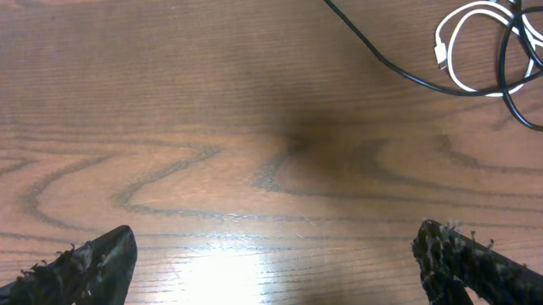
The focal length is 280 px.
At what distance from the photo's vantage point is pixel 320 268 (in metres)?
0.245

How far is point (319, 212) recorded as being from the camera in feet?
0.834

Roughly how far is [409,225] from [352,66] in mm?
161

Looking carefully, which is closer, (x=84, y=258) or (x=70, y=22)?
(x=84, y=258)

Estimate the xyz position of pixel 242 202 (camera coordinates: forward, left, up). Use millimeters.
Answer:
(259, 27, -47)

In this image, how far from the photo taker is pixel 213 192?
0.262m

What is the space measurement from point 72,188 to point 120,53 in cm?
14.9

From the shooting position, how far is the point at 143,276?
0.251m

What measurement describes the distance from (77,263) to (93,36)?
0.317 meters

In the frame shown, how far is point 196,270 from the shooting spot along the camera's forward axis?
25.0 centimetres

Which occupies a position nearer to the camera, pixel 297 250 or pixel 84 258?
pixel 84 258

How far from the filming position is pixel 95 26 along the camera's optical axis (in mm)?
304

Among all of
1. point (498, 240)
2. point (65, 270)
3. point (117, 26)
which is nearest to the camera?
point (65, 270)

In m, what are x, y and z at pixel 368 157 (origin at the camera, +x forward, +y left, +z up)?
(0.262, -0.091, -0.004)

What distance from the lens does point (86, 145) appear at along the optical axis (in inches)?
10.95

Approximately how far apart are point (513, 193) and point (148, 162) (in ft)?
1.115

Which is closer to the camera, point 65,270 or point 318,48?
point 65,270

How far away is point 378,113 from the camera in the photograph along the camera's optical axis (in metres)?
0.269

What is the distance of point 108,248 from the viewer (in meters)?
0.079

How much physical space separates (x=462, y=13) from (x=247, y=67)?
0.229 meters

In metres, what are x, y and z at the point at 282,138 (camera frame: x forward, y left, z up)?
(0.269, -0.010, 0.014)

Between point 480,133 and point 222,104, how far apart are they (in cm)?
24.8

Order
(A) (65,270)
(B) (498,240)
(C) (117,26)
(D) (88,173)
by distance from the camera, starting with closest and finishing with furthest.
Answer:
1. (A) (65,270)
2. (B) (498,240)
3. (D) (88,173)
4. (C) (117,26)
